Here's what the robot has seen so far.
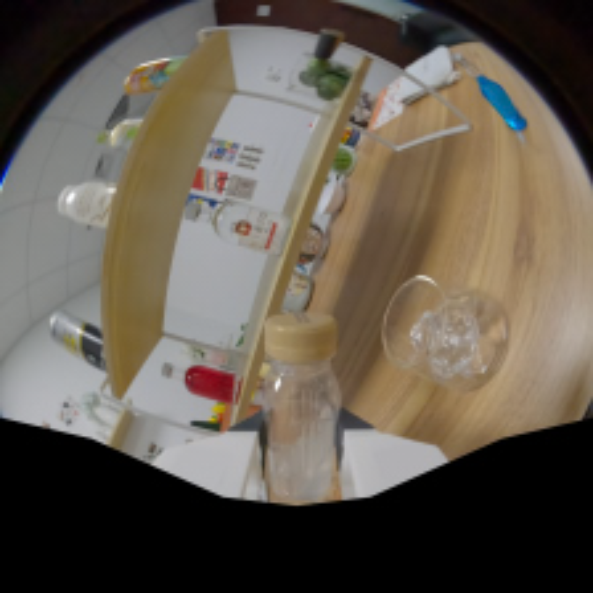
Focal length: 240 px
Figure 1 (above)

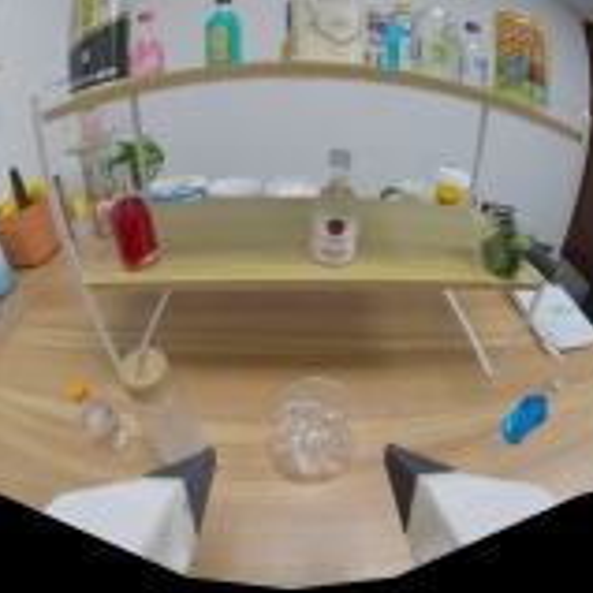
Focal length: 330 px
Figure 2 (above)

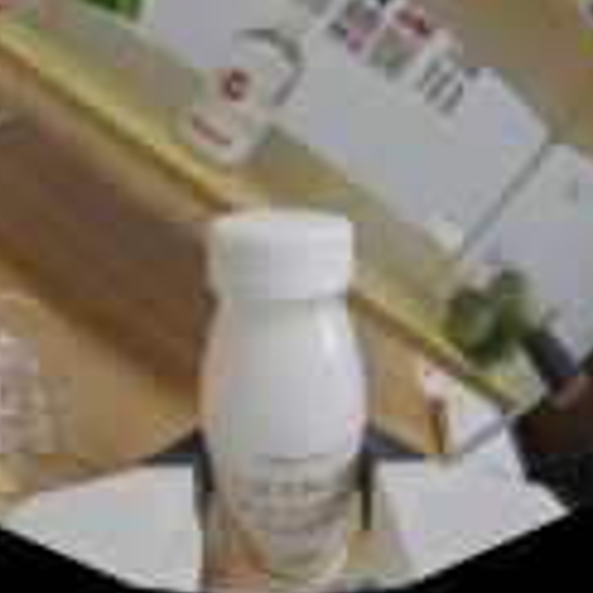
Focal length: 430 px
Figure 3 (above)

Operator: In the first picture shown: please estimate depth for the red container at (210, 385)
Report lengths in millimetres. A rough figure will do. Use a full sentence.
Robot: Measured from the camera, the red container at (210, 385) is 238mm away.
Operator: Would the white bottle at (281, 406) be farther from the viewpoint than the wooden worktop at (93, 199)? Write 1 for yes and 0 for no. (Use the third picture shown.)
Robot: 0
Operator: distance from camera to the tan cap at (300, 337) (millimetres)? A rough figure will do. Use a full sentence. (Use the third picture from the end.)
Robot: Relative to the camera, the tan cap at (300, 337) sits at a depth of 89mm.
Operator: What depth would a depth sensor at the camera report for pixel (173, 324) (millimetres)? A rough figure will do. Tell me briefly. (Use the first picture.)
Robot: In camera coordinates, pixel (173, 324) has a depth of 1786mm.
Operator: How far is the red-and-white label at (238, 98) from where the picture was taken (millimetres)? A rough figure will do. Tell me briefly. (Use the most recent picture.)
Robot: The red-and-white label at (238, 98) is at a depth of 167mm.
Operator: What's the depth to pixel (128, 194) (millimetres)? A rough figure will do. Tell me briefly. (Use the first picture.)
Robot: In camera coordinates, pixel (128, 194) has a depth of 155mm.
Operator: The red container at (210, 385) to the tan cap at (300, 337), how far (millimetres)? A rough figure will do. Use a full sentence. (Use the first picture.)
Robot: Taking depth into account, the red container at (210, 385) and the tan cap at (300, 337) are 199mm apart.
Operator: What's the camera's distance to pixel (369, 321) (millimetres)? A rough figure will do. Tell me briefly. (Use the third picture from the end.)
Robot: Pixel (369, 321) sits 328mm from the camera.
